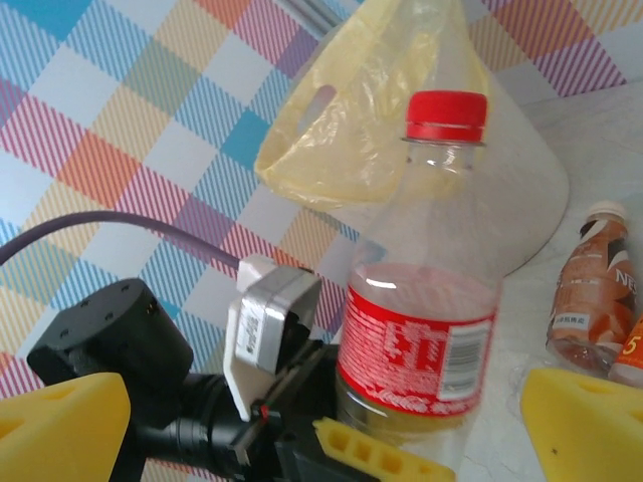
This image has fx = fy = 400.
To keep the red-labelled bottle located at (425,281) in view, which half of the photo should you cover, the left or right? left
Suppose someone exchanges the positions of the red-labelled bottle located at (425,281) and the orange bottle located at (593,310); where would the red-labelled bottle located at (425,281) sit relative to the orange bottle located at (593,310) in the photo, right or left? right
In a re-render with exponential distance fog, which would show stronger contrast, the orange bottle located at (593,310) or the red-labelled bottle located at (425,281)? the red-labelled bottle
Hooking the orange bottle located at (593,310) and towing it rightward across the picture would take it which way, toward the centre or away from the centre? away from the centre
